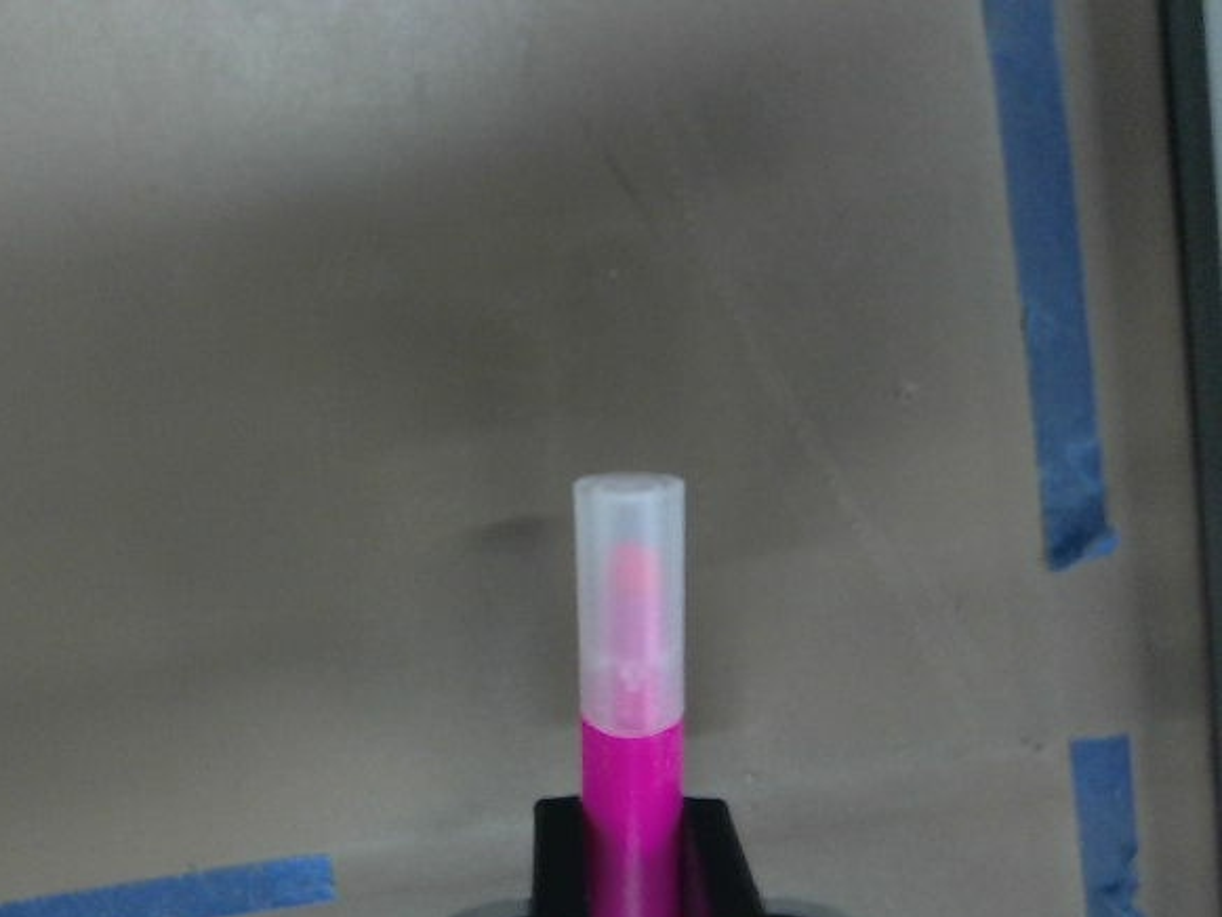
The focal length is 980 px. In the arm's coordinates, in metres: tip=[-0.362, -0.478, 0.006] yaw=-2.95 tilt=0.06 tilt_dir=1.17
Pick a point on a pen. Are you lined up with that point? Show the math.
Pen: pixel (629, 514)
Where the gripper would land: (630, 858)
Gap right in the picture ≈ 0.000 m
Gap up in the picture ≈ 0.059 m
Picture right, in the arm's axes = (cos(yaw), sin(yaw)) = (cos(-2.95), sin(-2.95)) = (-0.982, -0.190)
Picture up, in the arm's axes = (-sin(yaw), cos(yaw)) = (0.190, -0.982)
Move = gap right × picture right + gap up × picture up = 0.000 × (-0.982, -0.190) + 0.059 × (0.190, -0.982) = (0.011, -0.058) m
New position = tip + move = (-0.362, -0.478) + (0.011, -0.058) = (-0.351, -0.536) m
Distance to move = √(0.011² + (-0.058)²) = 0.059 m
Lined up (within 0.02 m)? 0.059 ≥ 0.02, so no
